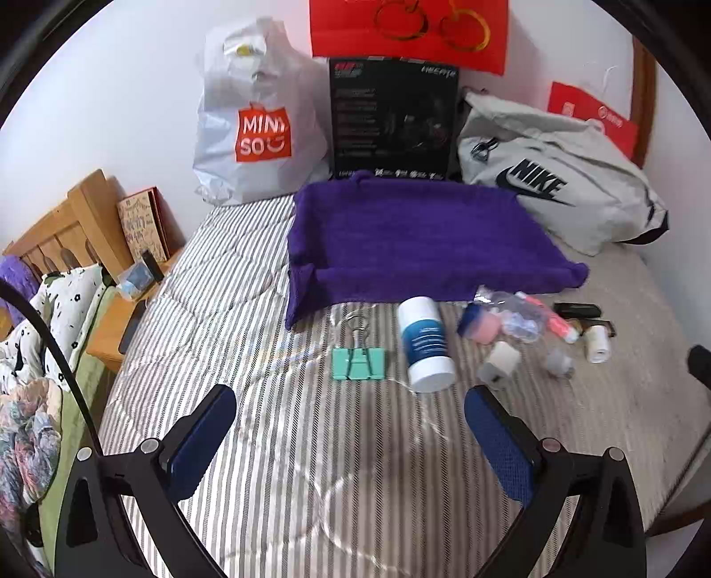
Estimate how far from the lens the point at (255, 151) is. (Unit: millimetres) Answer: 340 millimetres
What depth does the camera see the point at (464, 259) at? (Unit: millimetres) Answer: 309 millimetres
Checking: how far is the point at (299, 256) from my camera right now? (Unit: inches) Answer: 10.1 inches
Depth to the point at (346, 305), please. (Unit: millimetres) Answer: 274 millimetres
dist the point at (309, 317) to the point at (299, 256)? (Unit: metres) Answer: 0.060 metres
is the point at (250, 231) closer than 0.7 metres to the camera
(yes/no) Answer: yes
